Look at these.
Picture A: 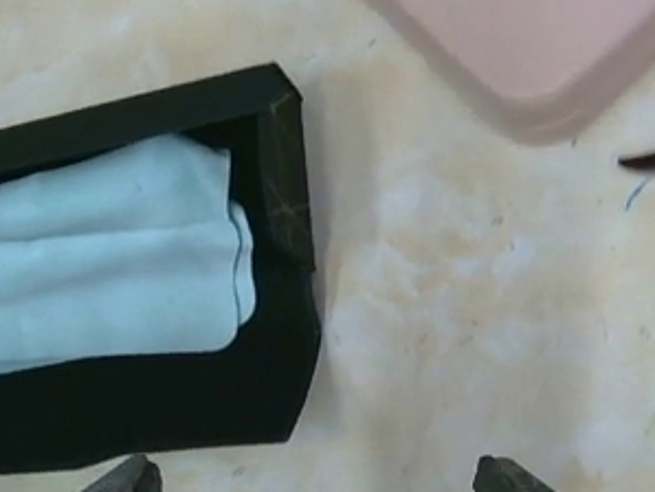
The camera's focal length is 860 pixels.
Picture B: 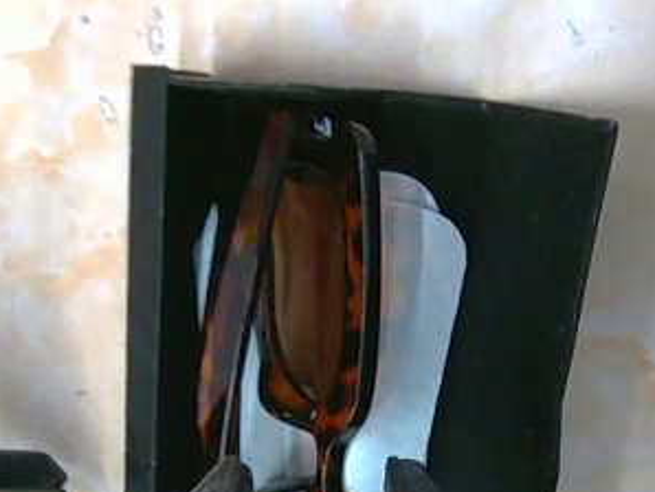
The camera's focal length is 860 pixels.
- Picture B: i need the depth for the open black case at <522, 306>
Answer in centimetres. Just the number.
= 16.5
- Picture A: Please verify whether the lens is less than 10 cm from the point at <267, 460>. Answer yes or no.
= no
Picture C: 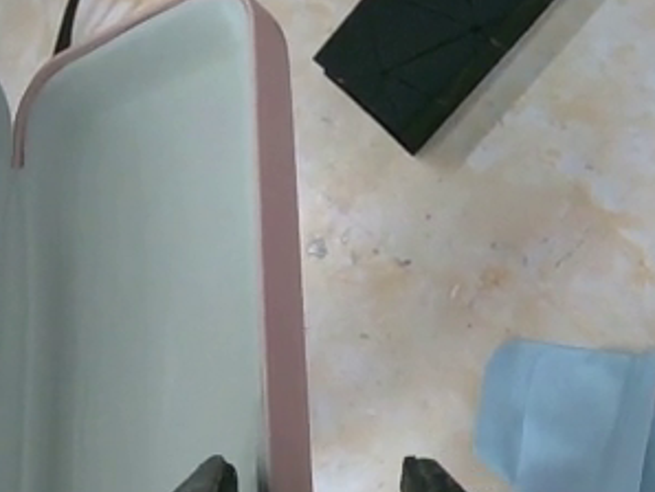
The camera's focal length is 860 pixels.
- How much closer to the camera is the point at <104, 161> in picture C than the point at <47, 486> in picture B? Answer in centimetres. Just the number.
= 4.4
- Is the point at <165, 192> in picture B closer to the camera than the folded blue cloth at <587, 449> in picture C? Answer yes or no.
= yes
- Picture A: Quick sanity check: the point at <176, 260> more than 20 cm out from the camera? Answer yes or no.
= yes
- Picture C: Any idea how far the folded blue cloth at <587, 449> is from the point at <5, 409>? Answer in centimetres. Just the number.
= 24.0
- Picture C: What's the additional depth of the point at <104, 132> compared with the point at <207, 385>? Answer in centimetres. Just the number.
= 3.5
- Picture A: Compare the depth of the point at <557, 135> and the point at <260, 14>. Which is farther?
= point at <260, 14>
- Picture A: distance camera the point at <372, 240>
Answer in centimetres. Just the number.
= 24.4
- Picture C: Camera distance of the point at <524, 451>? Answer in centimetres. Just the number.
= 35.0
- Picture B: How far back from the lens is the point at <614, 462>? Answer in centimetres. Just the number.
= 16.1
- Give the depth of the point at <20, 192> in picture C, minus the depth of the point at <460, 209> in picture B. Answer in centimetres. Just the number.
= 3.1
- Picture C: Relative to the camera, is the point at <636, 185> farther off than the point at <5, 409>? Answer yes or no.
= yes
